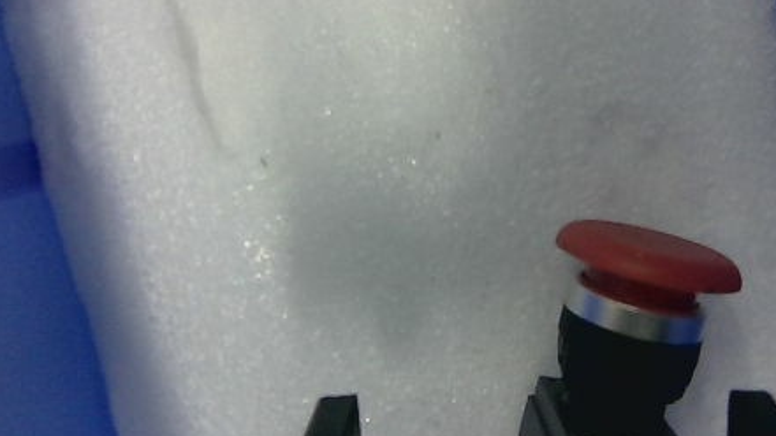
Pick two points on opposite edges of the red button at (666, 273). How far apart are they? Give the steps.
True size ~ 3.6 cm
Opposite edges: (559, 243), (730, 292)
Size in the image = sqrt((730 - 559)**2 + (292 - 243)**2) = 178 px
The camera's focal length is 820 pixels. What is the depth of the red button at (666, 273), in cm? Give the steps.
Distance = focal length * true size / size in the image = 820 * 3.6 / 178 = 16.6 cm
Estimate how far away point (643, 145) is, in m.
0.200
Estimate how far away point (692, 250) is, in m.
0.175
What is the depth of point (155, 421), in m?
0.202
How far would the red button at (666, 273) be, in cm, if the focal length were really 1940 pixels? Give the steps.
Distance = focal length * true size / size in the image = 1940 * 3.6 / 178 = 39.2 cm
